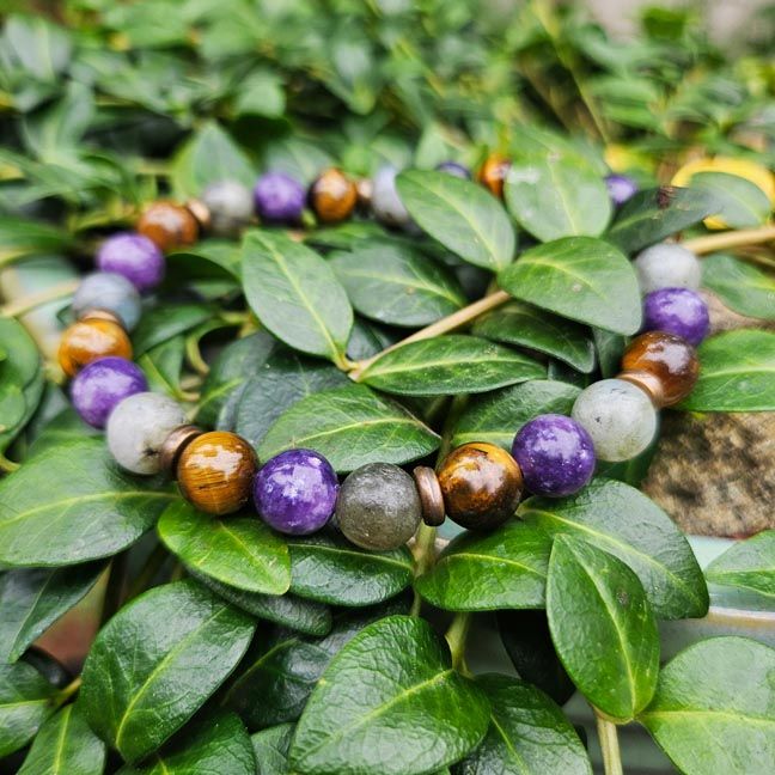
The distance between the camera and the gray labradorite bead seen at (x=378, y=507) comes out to 10.6cm.
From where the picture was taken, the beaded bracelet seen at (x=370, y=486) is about 10.7cm away.
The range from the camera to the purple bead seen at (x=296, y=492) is 10.7cm.
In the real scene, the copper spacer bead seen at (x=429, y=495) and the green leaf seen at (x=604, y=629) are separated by 2.1cm, point to point.
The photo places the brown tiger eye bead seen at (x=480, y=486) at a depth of 10.8cm.
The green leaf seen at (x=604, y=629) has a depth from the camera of 9.9cm.
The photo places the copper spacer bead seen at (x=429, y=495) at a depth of 10.9cm.
